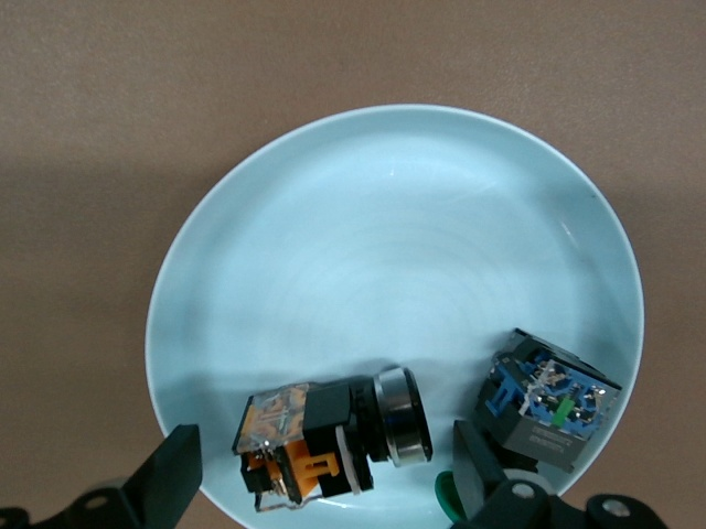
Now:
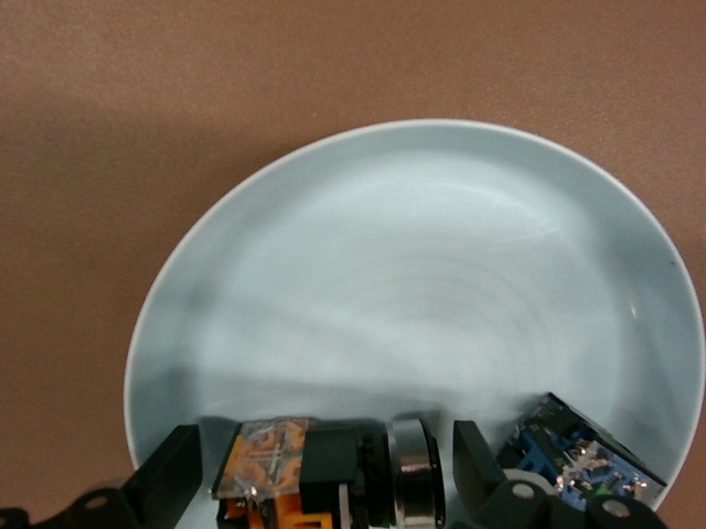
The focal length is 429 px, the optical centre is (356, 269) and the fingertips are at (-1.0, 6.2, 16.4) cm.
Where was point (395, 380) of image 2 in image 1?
[378, 340]
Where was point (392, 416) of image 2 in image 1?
[379, 369]
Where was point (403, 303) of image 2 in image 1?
[371, 271]
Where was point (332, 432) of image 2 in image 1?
[328, 389]
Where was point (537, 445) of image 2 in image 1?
[509, 374]
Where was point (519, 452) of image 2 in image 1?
[496, 383]
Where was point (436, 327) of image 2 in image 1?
[404, 287]
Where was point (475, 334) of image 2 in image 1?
[440, 287]
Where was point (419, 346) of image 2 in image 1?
[393, 306]
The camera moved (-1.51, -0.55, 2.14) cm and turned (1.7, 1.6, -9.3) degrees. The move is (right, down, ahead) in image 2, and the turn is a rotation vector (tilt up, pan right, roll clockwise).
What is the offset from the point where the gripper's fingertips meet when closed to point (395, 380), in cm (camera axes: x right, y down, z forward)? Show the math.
In image 1: (378, 340)
Lens distortion: small
Without the rotation = (378, 340) rotated by (-1.7, -1.6, 9.3) degrees = (353, 355)
Shift in x = 353 - 395 = -42 px
Pixels from centre = 353 - 356 = -3 px
Depth = (focal length * move right - pixels from centre * move ahead) / shift = (429 * (-1.51) - (-3) * 2.14) / (-42) = (-647.79 - (-6.42)) / (-42) = -641.37 / (-42) = 15.3 cm
Right of the camera = (x - centre x) * depth / focal length = (395 - 356) * 15.3 / 429 = 1.4 cm
Down from the camera = (y - centre y) * depth / focal length = (380 - 269) * 15.3 / 429 = 4.0 cm
From the fingertips = (right, down, depth) - fingertips = (1.4, 4.0, 15.3) - (-1.0, 6.2, 16.4) = (2.4, -2.2, -1.1) cm
If I closed now, would that point be between the fingertips? no
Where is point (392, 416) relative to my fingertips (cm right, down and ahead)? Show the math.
In image 1: (379, 369)
Lens distortion: small
Without the rotation = (379, 369) rotated by (-1.7, -1.6, 9.3) degrees = (350, 384)
Shift in x = 350 - 392 = -42 px
Pixels from centre = 350 - 356 = -6 px
Depth = (focal length * move right - pixels from centre * move ahead) / shift = (429 * (-1.51) - (-6) * 2.14) / (-42) = (-647.79 - (-12.84)) / (-42) = -634.95 / (-42) = 15.1 cm
Right of the camera = (x - centre x) * depth / focal length = (392 - 356) * 15.1 / 429 = 1.3 cm
Down from the camera = (y - centre y) * depth / focal length = (416 - 269) * 15.1 / 429 = 5.2 cm
From the fingertips = (right, down, depth) - fingertips = (1.3, 5.2, 15.1) - (-1.0, 6.2, 16.4) = (2.3, -1.0, -1.3) cm
If I closed now, would that point be between the fingertips? maybe
